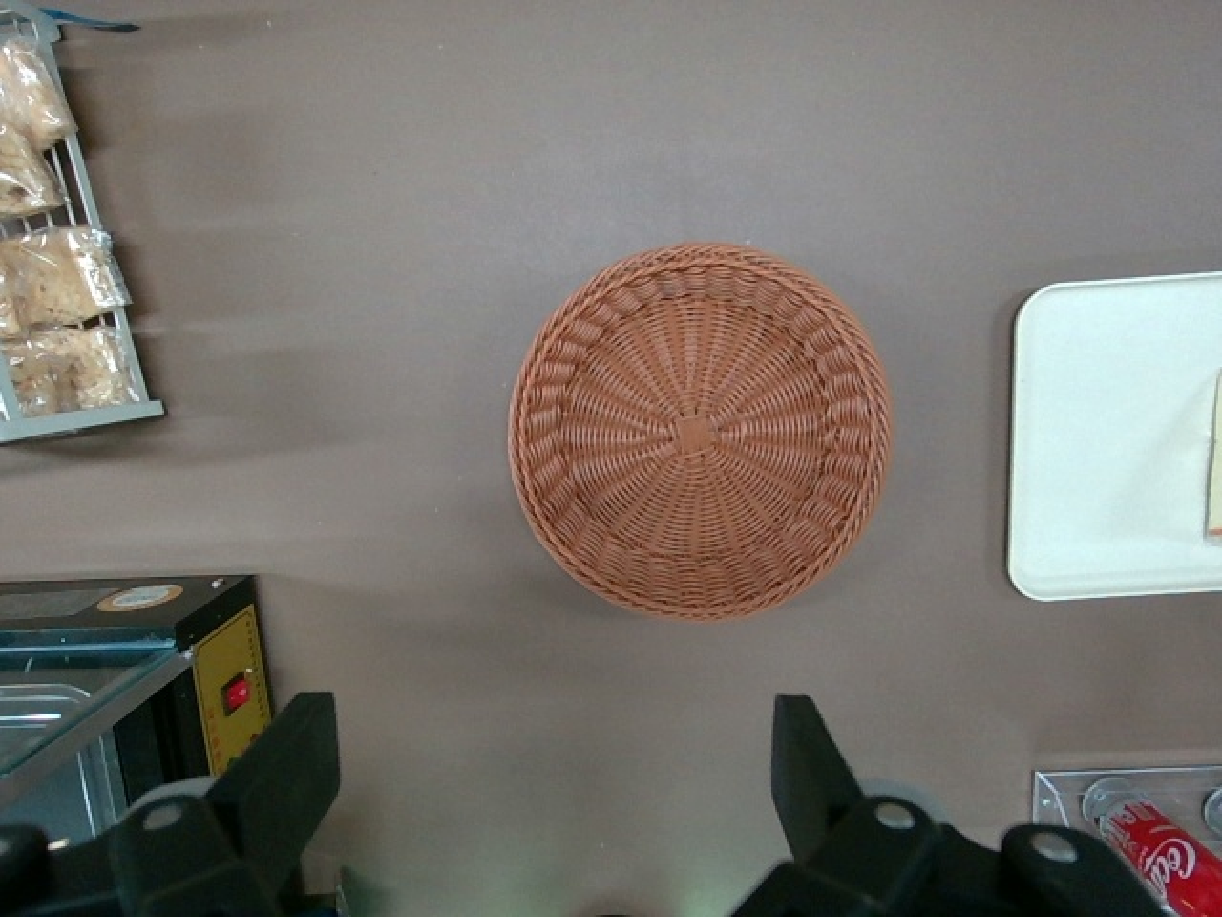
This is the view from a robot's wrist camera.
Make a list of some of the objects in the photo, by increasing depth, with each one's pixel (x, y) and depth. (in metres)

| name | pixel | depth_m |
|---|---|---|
| black toaster oven | [113, 692] | 0.483 |
| clear plastic tray | [81, 799] | 0.530 |
| packaged bread | [52, 276] | 0.570 |
| packaged bread | [39, 381] | 0.579 |
| packaged bread | [94, 373] | 0.590 |
| white plastic tray | [1114, 398] | 0.602 |
| red soda can | [1182, 875] | 0.606 |
| round wicker basket | [699, 432] | 0.606 |
| clear plastic tray | [1180, 793] | 0.666 |

